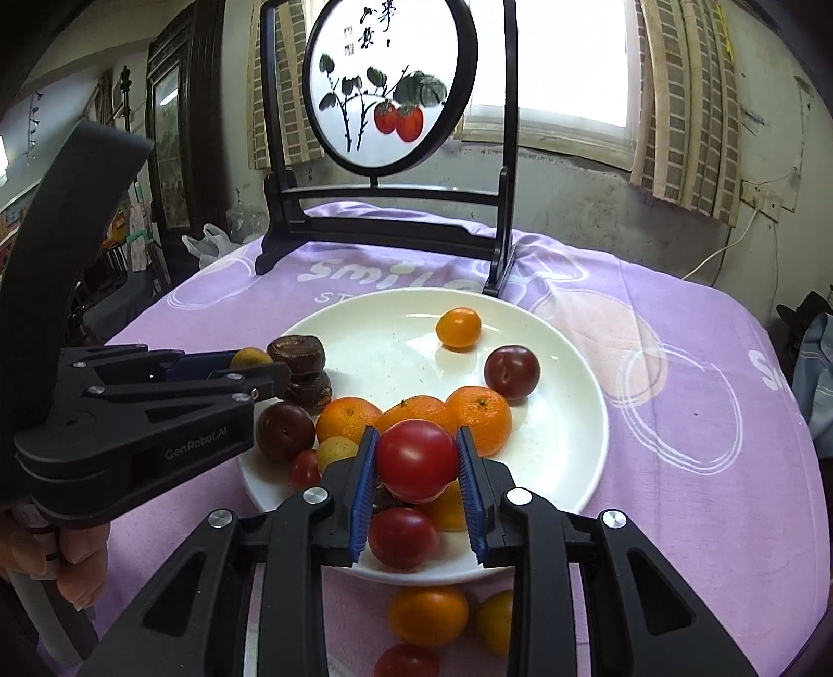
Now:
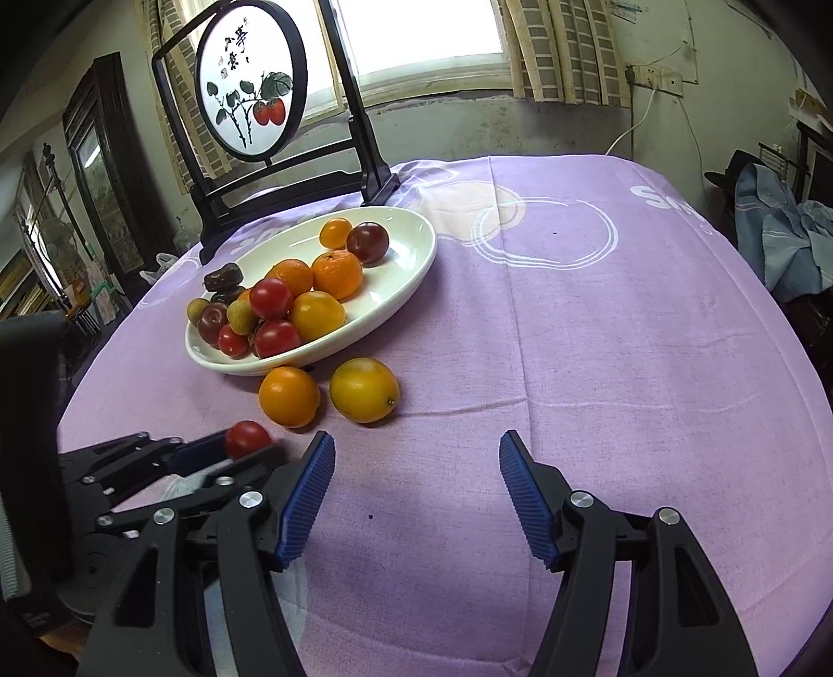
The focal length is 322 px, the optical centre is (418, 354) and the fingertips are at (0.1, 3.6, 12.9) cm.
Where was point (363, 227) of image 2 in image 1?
[515, 354]
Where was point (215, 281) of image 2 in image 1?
[290, 363]
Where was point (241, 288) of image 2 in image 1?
[323, 378]
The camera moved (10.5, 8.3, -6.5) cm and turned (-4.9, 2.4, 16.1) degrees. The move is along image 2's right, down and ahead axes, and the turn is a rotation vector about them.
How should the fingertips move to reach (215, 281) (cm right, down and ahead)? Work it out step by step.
In image 1: (290, 363)
Lens distortion: too large to triangulate
Depth by eye ≈ 26.4 cm
Right of the camera ≈ -19.9 cm
Down from the camera ≈ -7.2 cm
Offset = (right, down, depth) - fingertips = (-19.9, -7.2, 26.4) - (0.1, 3.6, 12.9) = (-20.0, -10.8, 13.5) cm
Would the fingertips close on that exact spot? no
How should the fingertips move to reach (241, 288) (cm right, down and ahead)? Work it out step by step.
In image 1: (323, 378)
Lens distortion: too large to triangulate
Depth by eye ≈ 28.5 cm
Right of the camera ≈ -17.8 cm
Down from the camera ≈ -6.7 cm
Offset = (right, down, depth) - fingertips = (-17.8, -6.7, 28.5) - (0.1, 3.6, 12.9) = (-17.9, -10.3, 15.6) cm
Would the fingertips close on that exact spot? no
